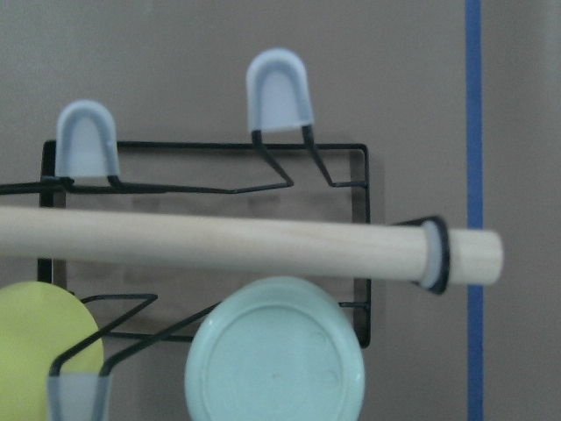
wooden dowel pixel - (227, 241)
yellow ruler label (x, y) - yellow ruler label not visible
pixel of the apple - not in view
